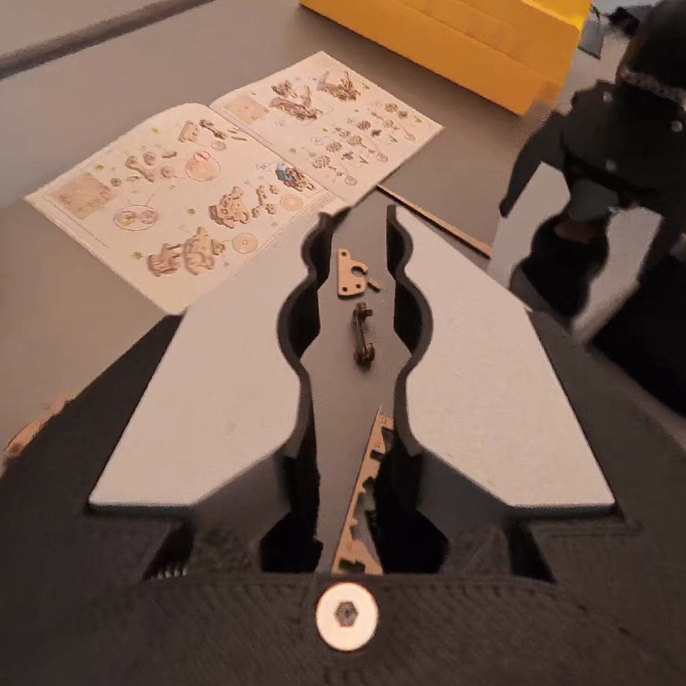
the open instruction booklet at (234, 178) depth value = 33.0 cm
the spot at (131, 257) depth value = 29.9 cm
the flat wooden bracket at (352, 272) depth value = 33.7 cm
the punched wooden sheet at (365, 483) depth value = 27.2 cm
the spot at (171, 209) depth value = 31.5 cm
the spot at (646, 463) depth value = 7.0 cm
